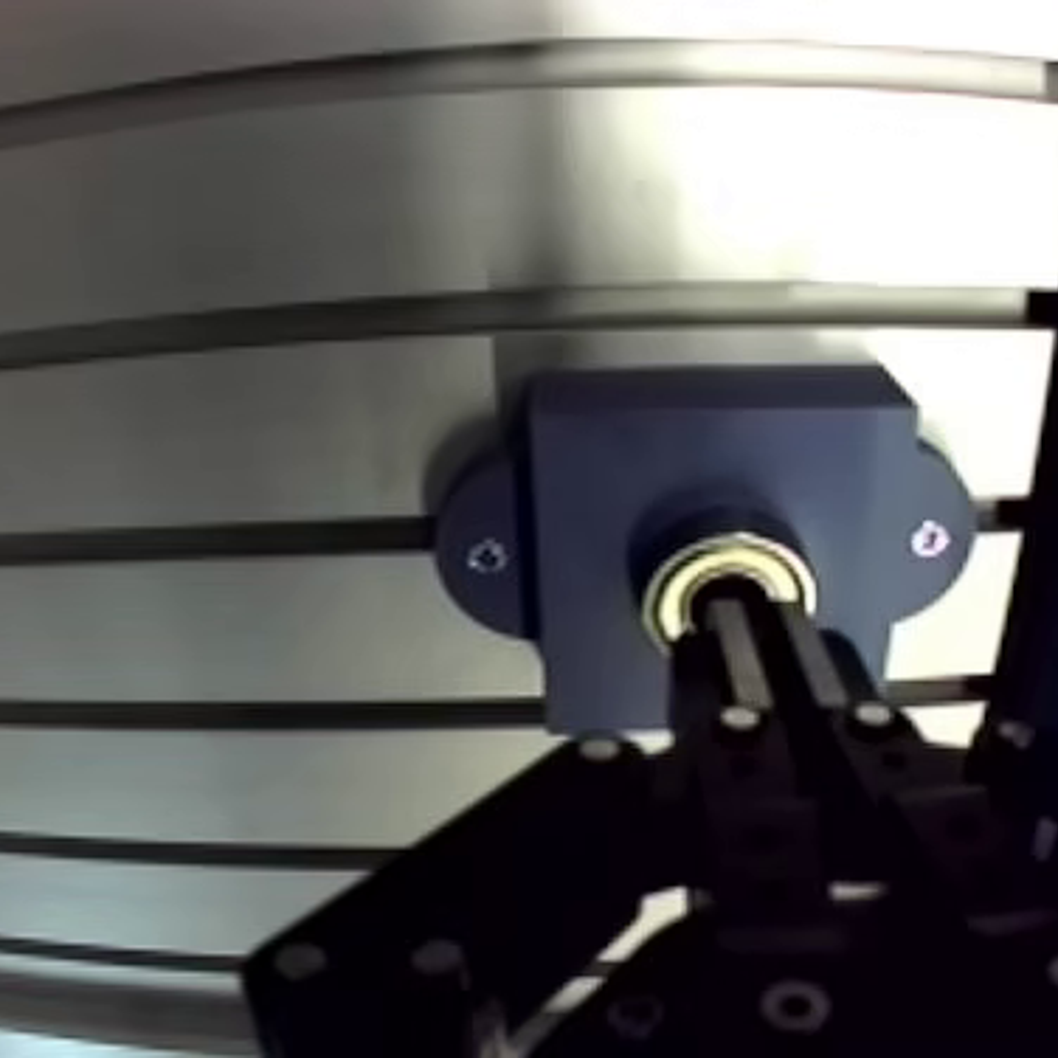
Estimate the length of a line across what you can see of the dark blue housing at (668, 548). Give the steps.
Real size ≈ 11.8 cm
Endpoints: (434, 555), (972, 540)
Apparent size = √((972 - 434)² + (555 - 540)²) = 538 px
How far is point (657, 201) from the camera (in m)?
0.204
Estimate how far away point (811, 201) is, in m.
0.204
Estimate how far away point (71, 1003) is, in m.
0.317
